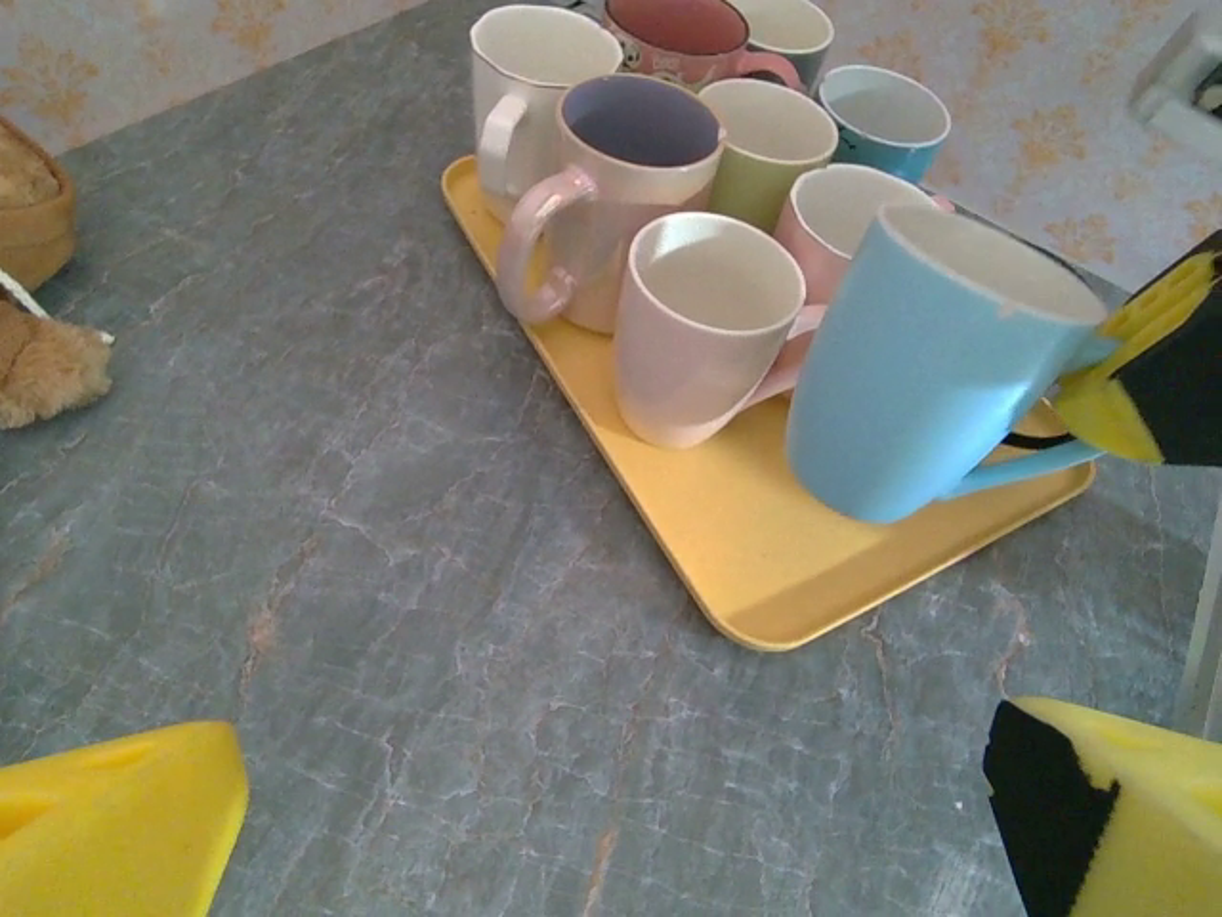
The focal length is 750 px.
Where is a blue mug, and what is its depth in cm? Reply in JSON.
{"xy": [892, 123], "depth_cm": 44.9}
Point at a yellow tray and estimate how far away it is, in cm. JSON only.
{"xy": [774, 568], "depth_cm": 37.1}
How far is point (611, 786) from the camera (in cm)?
30.5
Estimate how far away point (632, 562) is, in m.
0.366
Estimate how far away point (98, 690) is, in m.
0.297
